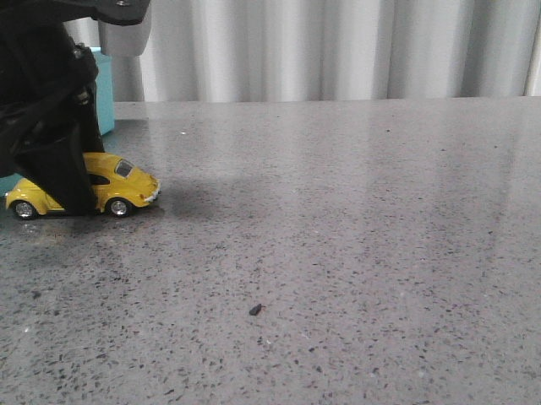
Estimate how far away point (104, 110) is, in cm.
51.7
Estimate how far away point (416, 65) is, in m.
0.740
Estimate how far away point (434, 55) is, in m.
0.704
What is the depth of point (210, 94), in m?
0.733
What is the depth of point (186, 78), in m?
0.773
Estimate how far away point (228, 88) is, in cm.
71.7
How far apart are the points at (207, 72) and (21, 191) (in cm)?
49.7
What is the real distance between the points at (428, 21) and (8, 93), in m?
0.671
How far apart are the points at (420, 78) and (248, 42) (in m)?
0.313
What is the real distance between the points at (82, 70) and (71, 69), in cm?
0.6
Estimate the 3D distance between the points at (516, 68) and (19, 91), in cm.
73.8
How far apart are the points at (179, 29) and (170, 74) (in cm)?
8.3
